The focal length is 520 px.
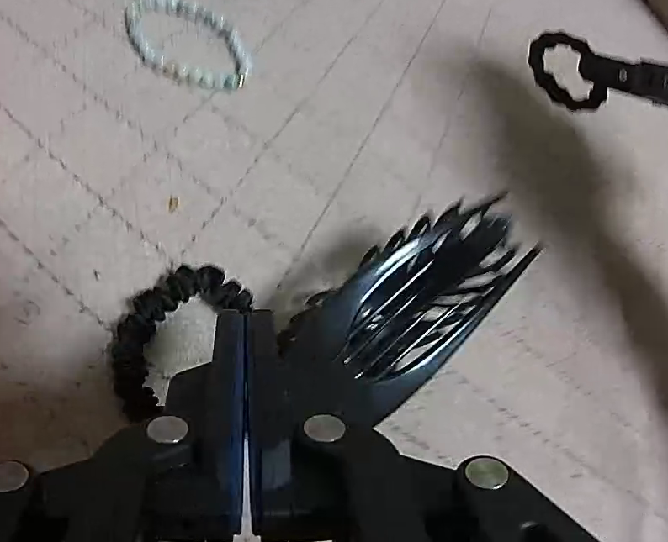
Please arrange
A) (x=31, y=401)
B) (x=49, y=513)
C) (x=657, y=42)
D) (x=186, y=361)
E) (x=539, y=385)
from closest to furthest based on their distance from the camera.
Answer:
(x=49, y=513), (x=31, y=401), (x=186, y=361), (x=539, y=385), (x=657, y=42)

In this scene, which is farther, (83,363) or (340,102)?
(340,102)

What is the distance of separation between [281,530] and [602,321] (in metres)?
0.230

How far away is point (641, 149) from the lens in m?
0.341

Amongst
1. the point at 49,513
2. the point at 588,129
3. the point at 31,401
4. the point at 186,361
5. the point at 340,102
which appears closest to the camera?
the point at 49,513

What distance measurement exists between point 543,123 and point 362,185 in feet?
0.507

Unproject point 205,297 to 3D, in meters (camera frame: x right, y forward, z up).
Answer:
(-0.043, 0.172, -0.010)

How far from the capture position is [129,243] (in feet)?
0.551

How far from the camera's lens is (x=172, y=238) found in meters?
0.176

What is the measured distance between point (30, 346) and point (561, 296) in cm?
23.0

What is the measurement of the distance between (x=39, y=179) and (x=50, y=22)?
0.090 m

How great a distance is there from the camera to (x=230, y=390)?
92 millimetres

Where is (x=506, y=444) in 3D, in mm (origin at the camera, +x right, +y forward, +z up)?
(71, 193, -71)

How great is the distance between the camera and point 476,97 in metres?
0.285

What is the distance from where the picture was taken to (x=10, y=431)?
12.6 centimetres

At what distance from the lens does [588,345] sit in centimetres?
23.5

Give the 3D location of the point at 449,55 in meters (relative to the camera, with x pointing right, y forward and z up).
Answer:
(0.075, 0.293, 0.128)

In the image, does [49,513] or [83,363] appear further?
[83,363]

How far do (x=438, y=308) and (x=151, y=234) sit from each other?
0.101 meters

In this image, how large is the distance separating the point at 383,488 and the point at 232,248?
0.128m

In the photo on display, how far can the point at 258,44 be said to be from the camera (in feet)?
0.769

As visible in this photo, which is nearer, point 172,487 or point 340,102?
point 172,487

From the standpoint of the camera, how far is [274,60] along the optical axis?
0.234 metres
